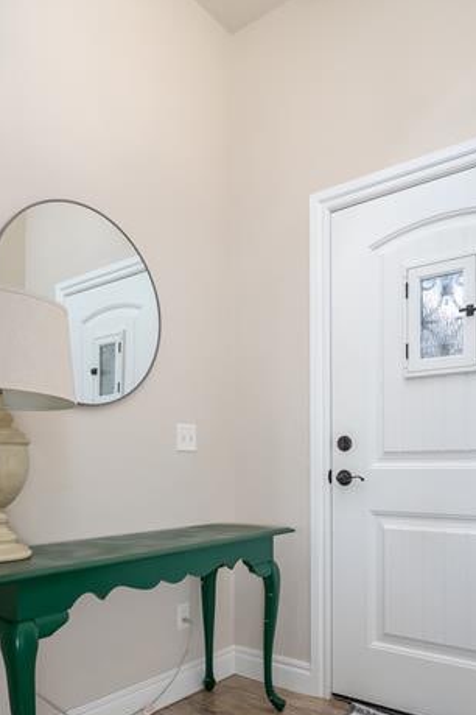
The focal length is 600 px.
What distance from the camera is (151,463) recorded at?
2.30 meters

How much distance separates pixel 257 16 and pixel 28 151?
1484 millimetres

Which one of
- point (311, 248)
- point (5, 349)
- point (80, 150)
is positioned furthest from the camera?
point (311, 248)

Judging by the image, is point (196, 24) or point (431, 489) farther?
point (196, 24)

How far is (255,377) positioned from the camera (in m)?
2.69

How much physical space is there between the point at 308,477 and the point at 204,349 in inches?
28.0

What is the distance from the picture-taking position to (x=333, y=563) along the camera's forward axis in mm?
2368

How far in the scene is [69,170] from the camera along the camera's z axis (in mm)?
2111

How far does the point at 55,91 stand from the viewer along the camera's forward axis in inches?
82.5

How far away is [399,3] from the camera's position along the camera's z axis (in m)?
2.46

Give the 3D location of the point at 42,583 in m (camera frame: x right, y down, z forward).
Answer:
(-0.47, 0.54, 1.39)

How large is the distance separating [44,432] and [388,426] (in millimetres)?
1260

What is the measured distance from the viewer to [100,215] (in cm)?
219

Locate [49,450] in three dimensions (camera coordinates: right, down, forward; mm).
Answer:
(-613, 305, 1905)

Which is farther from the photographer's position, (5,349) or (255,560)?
(255,560)

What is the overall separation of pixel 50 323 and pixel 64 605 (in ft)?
2.32

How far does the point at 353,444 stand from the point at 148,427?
0.81 m

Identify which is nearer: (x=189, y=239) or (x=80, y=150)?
(x=80, y=150)

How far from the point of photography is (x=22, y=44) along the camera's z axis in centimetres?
200

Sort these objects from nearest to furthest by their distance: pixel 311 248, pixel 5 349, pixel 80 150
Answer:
pixel 5 349, pixel 80 150, pixel 311 248

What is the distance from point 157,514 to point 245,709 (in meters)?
0.79

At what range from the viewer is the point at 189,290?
260cm

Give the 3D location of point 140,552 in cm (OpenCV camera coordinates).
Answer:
(-28, 56, 167)
